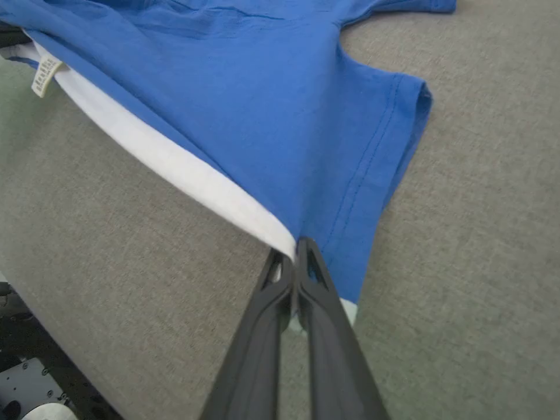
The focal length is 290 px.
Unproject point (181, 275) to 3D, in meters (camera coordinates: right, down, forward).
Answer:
(-0.052, 0.034, 0.154)

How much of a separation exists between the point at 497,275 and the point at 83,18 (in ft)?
1.01

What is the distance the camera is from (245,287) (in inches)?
5.69

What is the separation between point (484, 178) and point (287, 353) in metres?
0.13

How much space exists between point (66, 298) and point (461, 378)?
0.20m

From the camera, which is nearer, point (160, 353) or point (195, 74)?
point (160, 353)

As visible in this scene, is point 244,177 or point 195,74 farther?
point 195,74

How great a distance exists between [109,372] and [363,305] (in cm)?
13.0

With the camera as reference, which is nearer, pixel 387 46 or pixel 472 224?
pixel 472 224

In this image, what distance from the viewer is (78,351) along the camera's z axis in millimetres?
155

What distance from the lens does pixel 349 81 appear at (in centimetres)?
17.8

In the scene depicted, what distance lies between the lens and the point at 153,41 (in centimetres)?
21.6

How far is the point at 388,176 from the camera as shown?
14.9cm

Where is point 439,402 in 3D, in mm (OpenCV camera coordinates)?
(64, 78, 111)

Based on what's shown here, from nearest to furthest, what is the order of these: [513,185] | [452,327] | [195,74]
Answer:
[452,327] < [513,185] < [195,74]

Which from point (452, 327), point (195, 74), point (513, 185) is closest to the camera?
point (452, 327)

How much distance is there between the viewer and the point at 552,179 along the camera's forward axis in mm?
140

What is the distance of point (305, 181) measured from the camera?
0.14 m

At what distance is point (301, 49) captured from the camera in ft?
0.62

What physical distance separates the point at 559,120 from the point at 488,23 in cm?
10.8

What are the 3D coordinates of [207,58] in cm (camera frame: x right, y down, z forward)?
(-5.1, -10.8, 20.5)

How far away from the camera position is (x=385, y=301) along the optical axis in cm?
13.0

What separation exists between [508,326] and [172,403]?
15.3cm
